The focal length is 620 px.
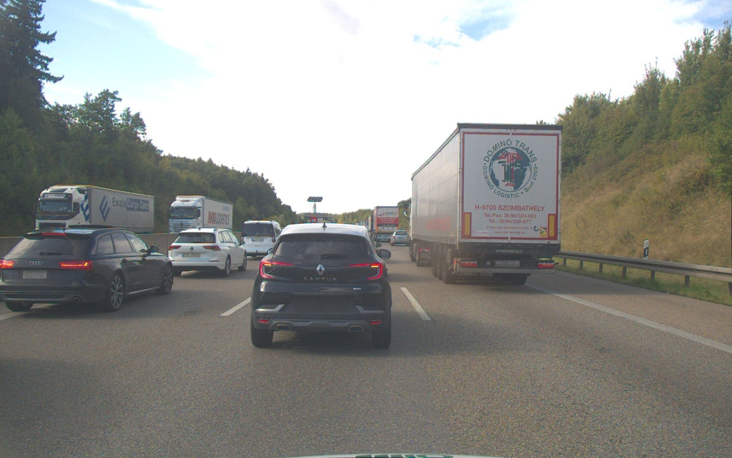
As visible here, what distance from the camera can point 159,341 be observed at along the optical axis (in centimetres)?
814

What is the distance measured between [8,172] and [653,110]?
55.2 m

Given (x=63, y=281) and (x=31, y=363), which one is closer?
(x=31, y=363)

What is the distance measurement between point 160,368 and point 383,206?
6332cm

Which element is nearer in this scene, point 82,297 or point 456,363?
point 456,363

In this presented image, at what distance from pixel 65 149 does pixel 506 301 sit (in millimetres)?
74715

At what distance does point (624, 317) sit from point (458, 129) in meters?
6.06

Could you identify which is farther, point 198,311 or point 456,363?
point 198,311

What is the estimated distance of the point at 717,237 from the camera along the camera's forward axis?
22848 mm

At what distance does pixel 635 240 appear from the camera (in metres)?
28.6

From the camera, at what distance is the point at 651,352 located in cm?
793

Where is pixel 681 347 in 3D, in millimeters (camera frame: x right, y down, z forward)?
(4193, 1572, 8347)

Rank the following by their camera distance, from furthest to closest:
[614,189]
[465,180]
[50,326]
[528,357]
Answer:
[614,189], [465,180], [50,326], [528,357]

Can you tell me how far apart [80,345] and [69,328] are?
1.95 meters

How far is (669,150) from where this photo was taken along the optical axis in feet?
141

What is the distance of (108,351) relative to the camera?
7428mm

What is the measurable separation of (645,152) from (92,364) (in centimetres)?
4518

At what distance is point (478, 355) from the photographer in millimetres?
7574

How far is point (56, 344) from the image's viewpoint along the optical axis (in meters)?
7.88

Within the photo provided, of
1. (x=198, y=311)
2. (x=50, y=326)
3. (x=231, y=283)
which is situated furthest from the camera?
(x=231, y=283)

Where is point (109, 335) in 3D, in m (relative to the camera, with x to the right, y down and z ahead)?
(-3.69, 1.48, 8.66)

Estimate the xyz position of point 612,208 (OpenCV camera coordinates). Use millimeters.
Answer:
(14485, -965, 37122)

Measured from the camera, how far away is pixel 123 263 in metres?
10.5
